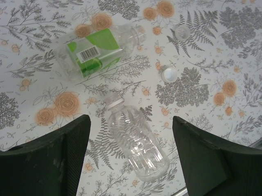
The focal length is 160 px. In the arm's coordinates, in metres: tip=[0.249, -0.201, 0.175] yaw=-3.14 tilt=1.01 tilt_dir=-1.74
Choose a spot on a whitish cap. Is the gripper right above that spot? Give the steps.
Whitish cap: at (113, 103)
Where the gripper would land: (109, 117)
Offset right in the picture ~ 0.001 m
Offset up in the picture ~ 0.023 m
Picture right, in the arm's axes = (cos(yaw), sin(yaw)) = (cos(-3.14), sin(-3.14)) = (-1.000, -0.002)
Picture up, in the arm's axes = (-sin(yaw), cos(yaw)) = (0.002, -1.000)
Move = offset right * picture right + offset up * picture up = 0.001 * (-1.000, -0.002) + 0.023 * (0.002, -1.000) = (-0.001, -0.023) m
Target = tip + move = (0.249, -0.201) + (-0.001, -0.023) = (0.248, -0.224) m
Length of the move = sqrt((-0.001)**2 + (-0.023)**2) = 0.023 m
Lined up (within 0.02 m)? 0.023 >= 0.02, so no
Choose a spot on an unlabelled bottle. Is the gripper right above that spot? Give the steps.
Unlabelled bottle: at (137, 140)
Where the gripper would land: (109, 117)
Offset right in the picture ~ 0.056 m
Offset up in the picture ~ -0.046 m
Picture right, in the arm's axes = (cos(yaw), sin(yaw)) = (cos(-3.14), sin(-3.14)) = (-1.000, -0.002)
Picture up, in the arm's axes = (-sin(yaw), cos(yaw)) = (0.002, -1.000)
Move = offset right * picture right + offset up * picture up = 0.056 * (-1.000, -0.002) + (-0.046) * (0.002, -1.000) = (-0.056, 0.046) m
Target = tip + move = (0.249, -0.201) + (-0.056, 0.046) = (0.193, -0.155) m
Length of the move = sqrt((-0.056)**2 + 0.046**2) = 0.072 m
Lined up (within 0.02 m)? 0.072 >= 0.02, so no
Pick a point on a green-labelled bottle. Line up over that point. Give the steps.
Green-labelled bottle: at (96, 51)
Where the gripper would land: (109, 117)
Offset right in the picture ~ -0.030 m
Offset up in the picture ~ 0.104 m
Picture right, in the arm's axes = (cos(yaw), sin(yaw)) = (cos(-3.14), sin(-3.14)) = (-1.000, -0.002)
Picture up, in the arm's axes = (-sin(yaw), cos(yaw)) = (0.002, -1.000)
Move = offset right * picture right + offset up * picture up = -0.030 * (-1.000, -0.002) + 0.104 * (0.002, -1.000) = (0.030, -0.104) m
Target = tip + move = (0.249, -0.201) + (0.030, -0.104) = (0.279, -0.305) m
Length of the move = sqrt(0.030**2 + (-0.104)**2) = 0.108 m
Lined up before moving (within 0.02 m)? 0.108 >= 0.02, so no
